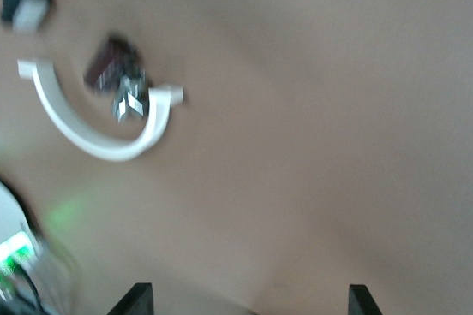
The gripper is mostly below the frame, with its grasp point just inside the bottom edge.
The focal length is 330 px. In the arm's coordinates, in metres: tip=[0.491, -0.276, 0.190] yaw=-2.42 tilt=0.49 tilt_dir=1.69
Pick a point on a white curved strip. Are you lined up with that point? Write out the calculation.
White curved strip: at (100, 145)
Spot straight below the gripper: (316, 151)
Offset right in the image: about -0.255 m
Offset up in the image: about -0.013 m
Image right, in the arm's axes = (cos(yaw), sin(yaw)) = (cos(-2.42), sin(-2.42)) = (-0.751, -0.661)
Image up, in the arm's axes = (-sin(yaw), cos(yaw)) = (0.661, -0.751)
Move = offset right * image right + offset up * image up = -0.255 * (-0.751, -0.661) + (-0.013) * (0.661, -0.751) = (0.183, 0.178) m
Goal = tip + move = (0.491, -0.276) + (0.183, 0.178) = (0.674, -0.098) m
Distance to move = sqrt(0.183^2 + 0.178^2) = 0.255 m
Lined up (within 0.02 m)? 0.255 >= 0.02, so no
